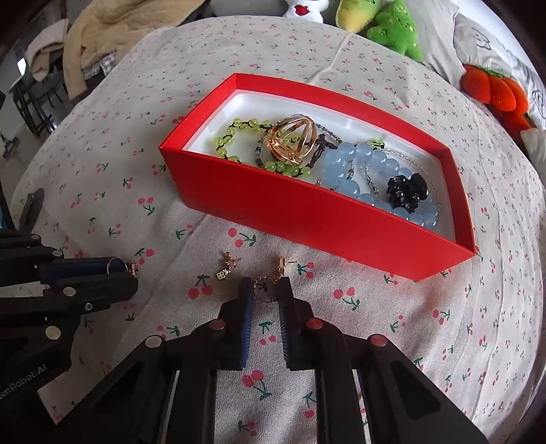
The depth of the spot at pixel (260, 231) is 0.14 m.
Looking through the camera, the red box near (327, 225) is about 0.10 m away.
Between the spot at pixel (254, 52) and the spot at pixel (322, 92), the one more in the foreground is the spot at pixel (322, 92).
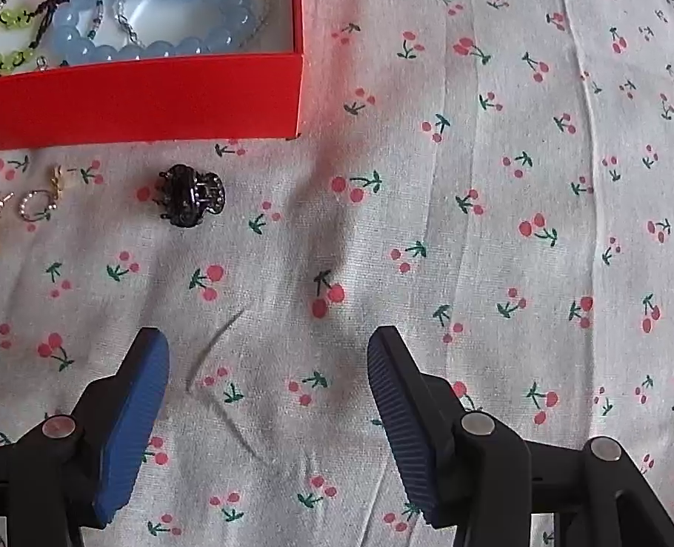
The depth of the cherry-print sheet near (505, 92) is 0.19 m.
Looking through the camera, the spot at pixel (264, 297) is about 0.17 m away.
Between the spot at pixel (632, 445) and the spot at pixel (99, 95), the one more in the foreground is the spot at pixel (99, 95).
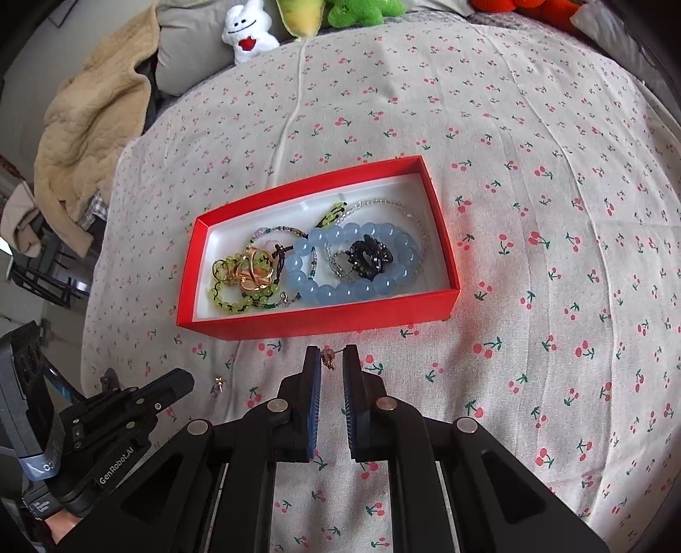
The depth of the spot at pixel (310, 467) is 0.15 m.
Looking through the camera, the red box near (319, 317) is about 0.14 m away.
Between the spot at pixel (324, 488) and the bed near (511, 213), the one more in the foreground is the spot at pixel (324, 488).
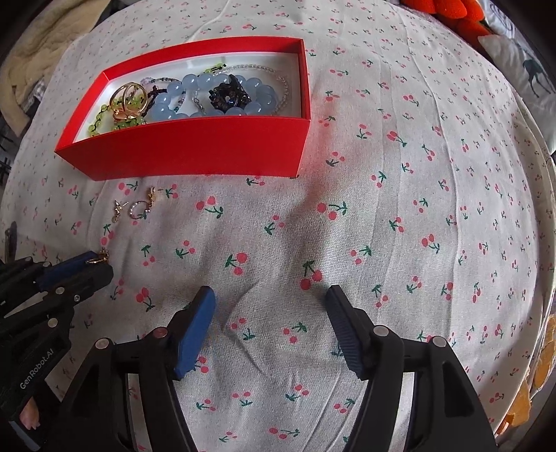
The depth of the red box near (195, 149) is 0.11 m.
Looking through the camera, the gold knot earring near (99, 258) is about 0.12 m away.
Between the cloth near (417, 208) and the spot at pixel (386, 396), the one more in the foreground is the spot at pixel (386, 396).
